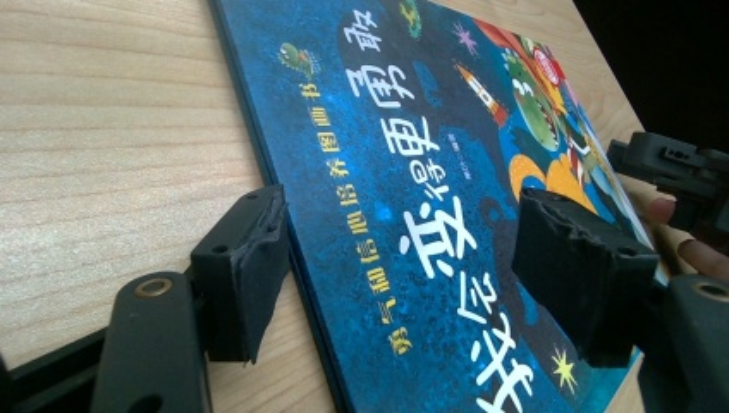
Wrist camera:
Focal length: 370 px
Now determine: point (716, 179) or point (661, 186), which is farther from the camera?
Point (661, 186).
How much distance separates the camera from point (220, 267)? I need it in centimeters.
6.3 cm.
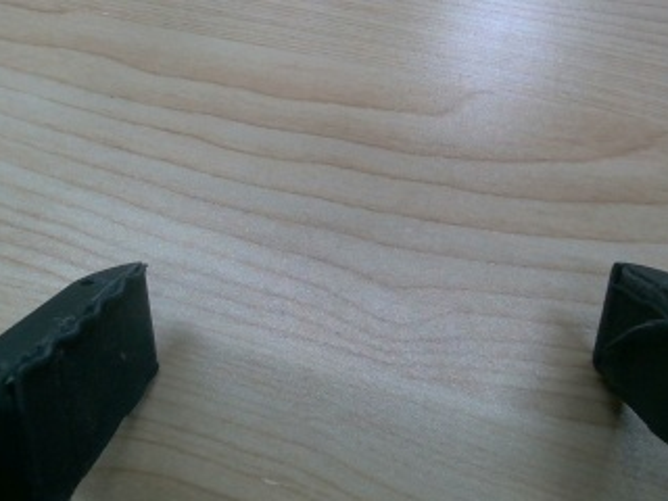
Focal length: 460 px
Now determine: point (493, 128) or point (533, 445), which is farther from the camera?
Point (493, 128).
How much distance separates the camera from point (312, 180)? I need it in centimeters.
11.7 cm.
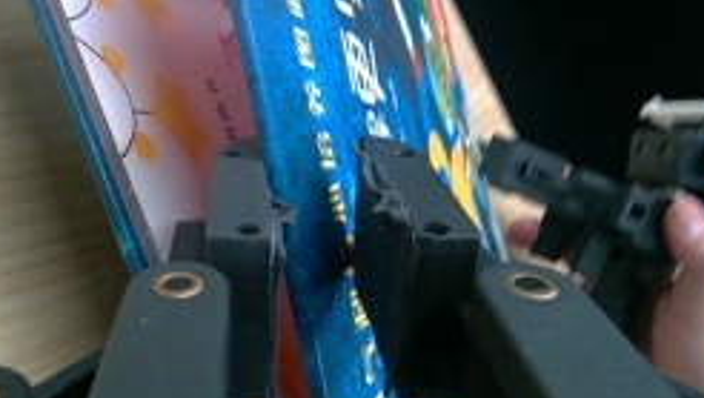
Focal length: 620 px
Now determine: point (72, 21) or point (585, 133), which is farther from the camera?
Point (585, 133).
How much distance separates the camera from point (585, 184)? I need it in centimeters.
33.0 cm.
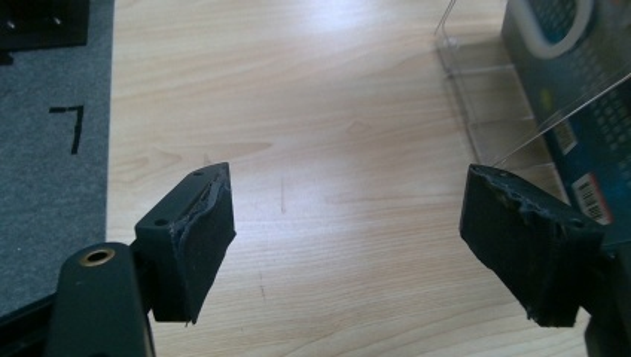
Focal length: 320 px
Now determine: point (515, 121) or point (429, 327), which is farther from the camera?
Point (515, 121).
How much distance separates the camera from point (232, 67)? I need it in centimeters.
28.5 cm.
